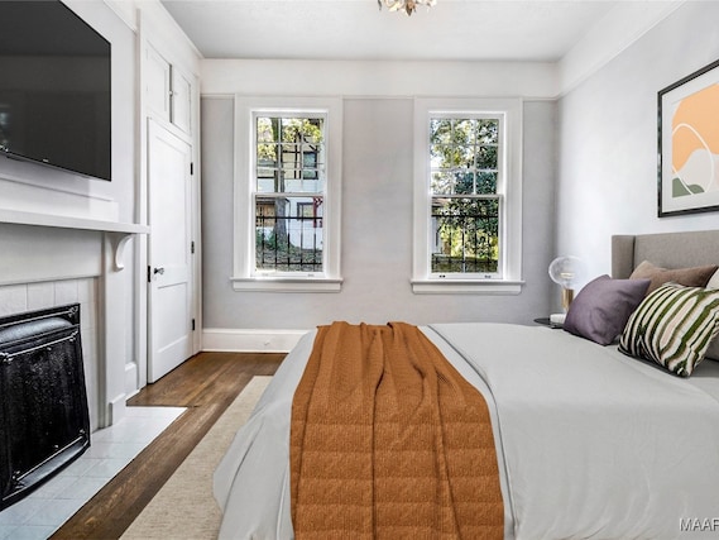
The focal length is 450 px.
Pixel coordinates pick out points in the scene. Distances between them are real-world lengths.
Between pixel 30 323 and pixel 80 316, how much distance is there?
379 millimetres

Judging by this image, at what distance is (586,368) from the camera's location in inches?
63.5

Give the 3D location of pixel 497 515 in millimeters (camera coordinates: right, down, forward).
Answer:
(373, 665, 1216)

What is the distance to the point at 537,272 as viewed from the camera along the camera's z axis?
14.5ft

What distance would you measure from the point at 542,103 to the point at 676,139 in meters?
1.89

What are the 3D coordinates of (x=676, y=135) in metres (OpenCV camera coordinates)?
(1.90, -0.80, 2.70)

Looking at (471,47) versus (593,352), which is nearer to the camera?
(593,352)

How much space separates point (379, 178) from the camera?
4.34 meters

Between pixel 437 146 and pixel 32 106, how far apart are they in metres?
3.36

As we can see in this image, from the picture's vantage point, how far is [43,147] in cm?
198

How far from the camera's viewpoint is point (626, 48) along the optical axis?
325 centimetres

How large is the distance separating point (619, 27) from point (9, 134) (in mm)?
3835

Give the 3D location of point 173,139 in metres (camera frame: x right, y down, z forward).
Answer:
(-1.55, -1.09, 3.72)

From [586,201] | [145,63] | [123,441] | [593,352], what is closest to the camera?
[593,352]

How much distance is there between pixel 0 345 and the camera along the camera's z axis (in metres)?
1.78

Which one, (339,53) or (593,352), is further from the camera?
(339,53)

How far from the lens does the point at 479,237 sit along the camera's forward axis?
447 cm

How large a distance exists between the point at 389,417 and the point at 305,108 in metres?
3.66

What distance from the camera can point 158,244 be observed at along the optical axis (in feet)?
11.5

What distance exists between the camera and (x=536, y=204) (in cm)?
440

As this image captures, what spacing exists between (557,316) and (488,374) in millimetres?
2070

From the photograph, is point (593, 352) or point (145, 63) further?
point (145, 63)

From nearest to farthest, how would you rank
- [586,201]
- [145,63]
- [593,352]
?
[593,352], [145,63], [586,201]
